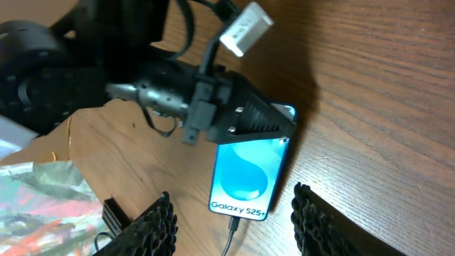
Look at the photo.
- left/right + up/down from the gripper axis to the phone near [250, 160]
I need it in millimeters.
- 28 mm right; 73 mm down
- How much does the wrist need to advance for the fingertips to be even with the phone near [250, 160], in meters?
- 0.153 m
